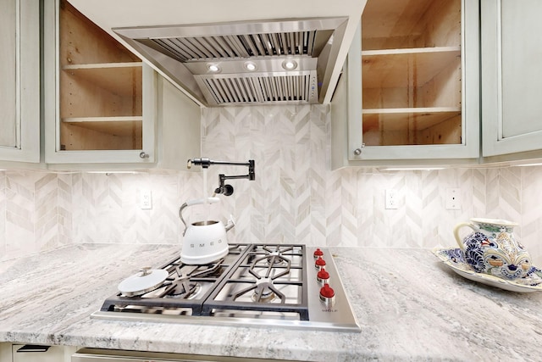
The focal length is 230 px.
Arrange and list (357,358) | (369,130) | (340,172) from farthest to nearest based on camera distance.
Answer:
1. (340,172)
2. (369,130)
3. (357,358)

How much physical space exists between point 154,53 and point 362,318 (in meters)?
1.08

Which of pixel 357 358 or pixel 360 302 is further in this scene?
pixel 360 302

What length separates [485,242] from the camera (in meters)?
0.79

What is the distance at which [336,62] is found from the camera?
0.81m

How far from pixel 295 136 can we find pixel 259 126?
0.67ft

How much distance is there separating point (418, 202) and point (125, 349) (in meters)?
1.33

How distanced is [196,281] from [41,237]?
1.10 m

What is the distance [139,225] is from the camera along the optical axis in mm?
1321

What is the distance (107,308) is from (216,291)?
0.30 metres

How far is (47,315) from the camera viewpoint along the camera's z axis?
64 centimetres

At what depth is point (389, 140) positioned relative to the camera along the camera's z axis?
0.90 meters

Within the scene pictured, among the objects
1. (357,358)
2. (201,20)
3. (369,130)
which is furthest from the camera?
(369,130)

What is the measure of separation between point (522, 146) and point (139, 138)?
1.37 m

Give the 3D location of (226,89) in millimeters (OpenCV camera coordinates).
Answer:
(-206, -424, 1055)

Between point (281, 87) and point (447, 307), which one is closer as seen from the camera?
point (447, 307)

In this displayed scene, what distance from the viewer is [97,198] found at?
4.37 ft

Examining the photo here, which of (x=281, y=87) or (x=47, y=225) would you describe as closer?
(x=281, y=87)

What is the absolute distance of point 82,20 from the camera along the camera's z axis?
103 cm

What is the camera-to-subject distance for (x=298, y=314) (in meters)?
0.63

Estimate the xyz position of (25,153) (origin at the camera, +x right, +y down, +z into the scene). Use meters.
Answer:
(-1.00, -0.11, 0.93)

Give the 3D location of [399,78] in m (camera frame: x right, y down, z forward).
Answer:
(0.52, -0.42, 0.92)

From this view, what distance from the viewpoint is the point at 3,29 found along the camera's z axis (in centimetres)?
88
